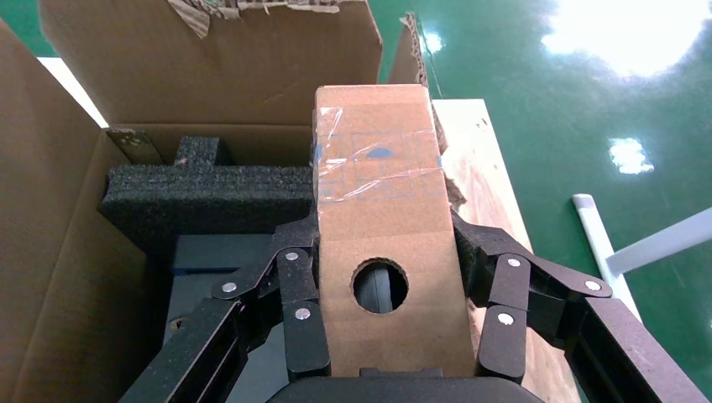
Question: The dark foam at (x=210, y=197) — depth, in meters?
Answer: 0.357

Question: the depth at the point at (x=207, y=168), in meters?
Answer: 0.371

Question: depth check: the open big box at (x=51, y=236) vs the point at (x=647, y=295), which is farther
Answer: point at (x=647, y=295)

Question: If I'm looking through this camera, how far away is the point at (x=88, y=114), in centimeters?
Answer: 35.4

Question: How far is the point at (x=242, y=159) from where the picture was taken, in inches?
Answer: 17.4

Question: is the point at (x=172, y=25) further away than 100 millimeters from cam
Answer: yes

